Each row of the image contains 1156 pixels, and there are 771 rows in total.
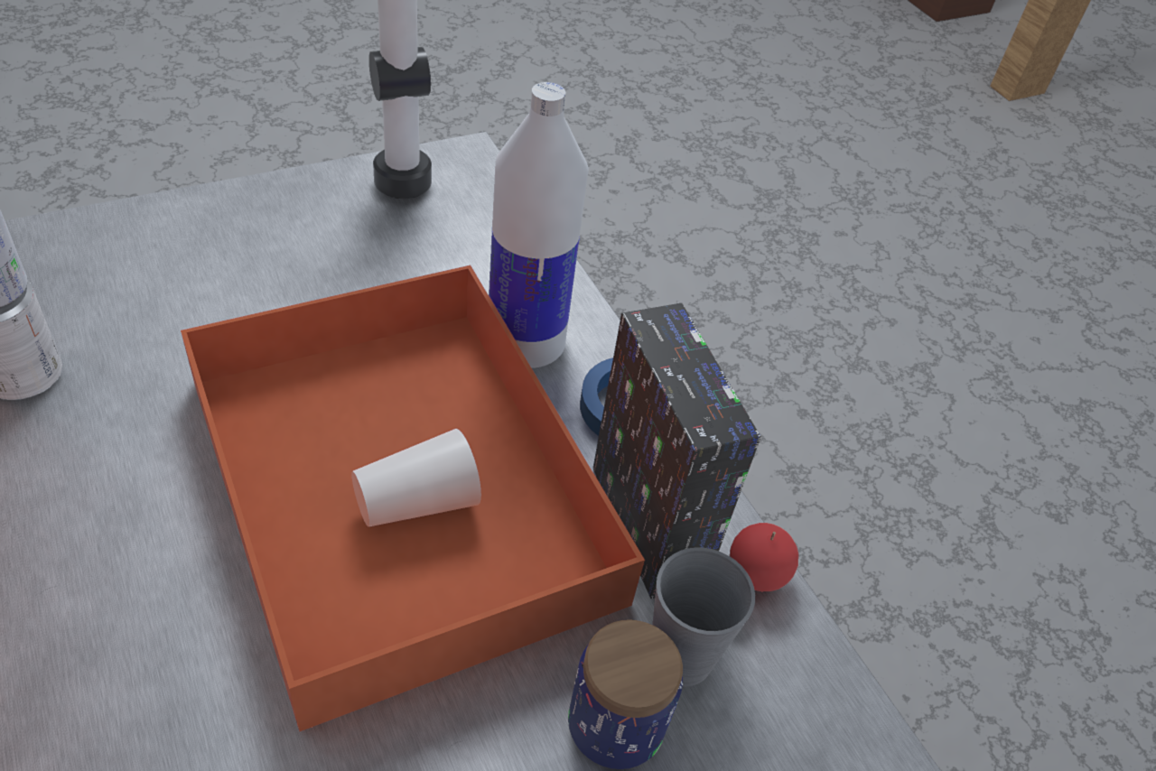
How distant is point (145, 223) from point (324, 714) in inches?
26.45

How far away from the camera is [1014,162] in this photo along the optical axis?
108.08 inches

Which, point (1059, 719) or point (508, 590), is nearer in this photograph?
point (508, 590)

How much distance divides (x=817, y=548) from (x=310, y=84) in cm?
178.0

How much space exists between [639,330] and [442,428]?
27.6cm

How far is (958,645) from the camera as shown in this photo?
1703 mm

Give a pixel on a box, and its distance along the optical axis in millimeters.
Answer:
(671, 438), 795 millimeters

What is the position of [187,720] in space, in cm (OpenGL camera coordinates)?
(-30.8, -26.5, -79.5)

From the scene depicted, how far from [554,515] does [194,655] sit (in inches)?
13.22

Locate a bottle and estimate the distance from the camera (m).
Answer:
(537, 227), 0.950 m

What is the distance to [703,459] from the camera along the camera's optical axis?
2.520 feet

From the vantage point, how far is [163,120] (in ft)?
8.122

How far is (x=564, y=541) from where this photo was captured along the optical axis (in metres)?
0.942

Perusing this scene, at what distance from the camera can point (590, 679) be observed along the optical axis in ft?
2.431

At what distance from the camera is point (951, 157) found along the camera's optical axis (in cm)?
272.8

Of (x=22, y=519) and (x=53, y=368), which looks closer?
(x=22, y=519)

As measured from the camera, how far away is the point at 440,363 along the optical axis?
1.079 m

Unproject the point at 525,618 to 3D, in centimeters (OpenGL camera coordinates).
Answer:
(-4.4, -19.3, -83.2)

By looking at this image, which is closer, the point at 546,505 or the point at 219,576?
the point at 219,576
